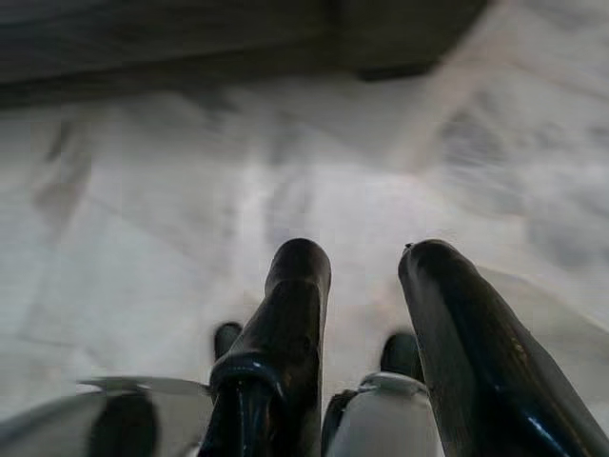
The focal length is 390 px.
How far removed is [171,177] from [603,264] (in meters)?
0.769

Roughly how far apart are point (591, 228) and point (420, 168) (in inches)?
10.79

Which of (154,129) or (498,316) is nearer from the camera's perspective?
(498,316)

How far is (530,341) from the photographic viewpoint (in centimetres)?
6.4

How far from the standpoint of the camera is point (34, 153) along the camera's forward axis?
846 mm

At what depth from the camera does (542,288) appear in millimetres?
593

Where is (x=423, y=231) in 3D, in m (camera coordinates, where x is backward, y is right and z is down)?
(-0.634, 0.197, 0.011)

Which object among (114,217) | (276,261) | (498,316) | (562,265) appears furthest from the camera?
(114,217)

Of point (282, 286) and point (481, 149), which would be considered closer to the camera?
point (282, 286)

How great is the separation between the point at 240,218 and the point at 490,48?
1.868ft

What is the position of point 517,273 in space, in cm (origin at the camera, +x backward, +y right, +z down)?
(-60.2, 33.5, 7.7)

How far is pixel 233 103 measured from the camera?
789mm

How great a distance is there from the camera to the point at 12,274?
32.18 inches

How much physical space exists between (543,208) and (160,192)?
0.697 m

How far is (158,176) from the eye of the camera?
791 millimetres

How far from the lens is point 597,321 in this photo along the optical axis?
0.573m

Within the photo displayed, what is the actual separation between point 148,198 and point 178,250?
139 mm

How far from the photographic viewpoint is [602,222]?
23.14 inches

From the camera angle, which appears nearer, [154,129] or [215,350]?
[215,350]

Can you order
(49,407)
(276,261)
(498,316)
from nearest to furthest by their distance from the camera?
(498,316)
(276,261)
(49,407)

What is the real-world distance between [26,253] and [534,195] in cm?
99.2

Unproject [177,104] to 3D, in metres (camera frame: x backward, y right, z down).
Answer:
(-0.814, -0.270, -0.256)

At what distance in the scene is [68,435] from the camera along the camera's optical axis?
0.289 metres
